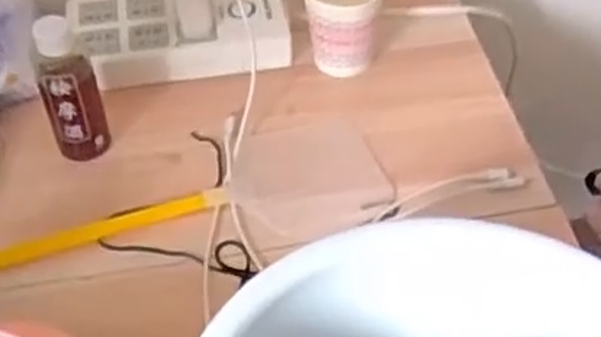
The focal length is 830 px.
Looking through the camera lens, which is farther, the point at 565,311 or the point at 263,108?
the point at 263,108

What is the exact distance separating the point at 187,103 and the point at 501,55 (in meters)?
0.367

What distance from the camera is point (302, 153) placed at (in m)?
0.675

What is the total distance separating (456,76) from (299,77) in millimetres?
139

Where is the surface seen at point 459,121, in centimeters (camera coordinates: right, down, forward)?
(13.3, -3.9, 69.5)

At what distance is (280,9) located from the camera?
760 millimetres

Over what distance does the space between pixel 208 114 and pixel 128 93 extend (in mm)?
74

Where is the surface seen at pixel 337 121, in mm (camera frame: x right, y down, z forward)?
(31, -40, 701)

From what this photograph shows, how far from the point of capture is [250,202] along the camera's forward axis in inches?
25.15

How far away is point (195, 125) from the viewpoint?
70.3cm

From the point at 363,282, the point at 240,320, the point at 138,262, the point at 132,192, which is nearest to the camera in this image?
the point at 240,320

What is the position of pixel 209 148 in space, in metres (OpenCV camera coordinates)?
(-0.075, -0.016, 0.688)

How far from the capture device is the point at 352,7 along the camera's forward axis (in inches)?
26.62

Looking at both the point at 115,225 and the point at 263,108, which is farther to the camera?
the point at 263,108

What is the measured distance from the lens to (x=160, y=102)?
2.361 feet

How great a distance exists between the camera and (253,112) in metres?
0.713

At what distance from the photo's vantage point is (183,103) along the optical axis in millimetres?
717

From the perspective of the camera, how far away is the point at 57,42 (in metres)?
0.602

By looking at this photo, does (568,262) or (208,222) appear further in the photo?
(208,222)

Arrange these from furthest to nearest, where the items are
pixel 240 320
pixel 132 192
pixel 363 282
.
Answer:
pixel 132 192 > pixel 363 282 > pixel 240 320

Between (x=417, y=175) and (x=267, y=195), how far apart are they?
12.0 cm

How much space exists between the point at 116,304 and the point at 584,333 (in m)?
0.303

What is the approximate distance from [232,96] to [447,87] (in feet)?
0.616
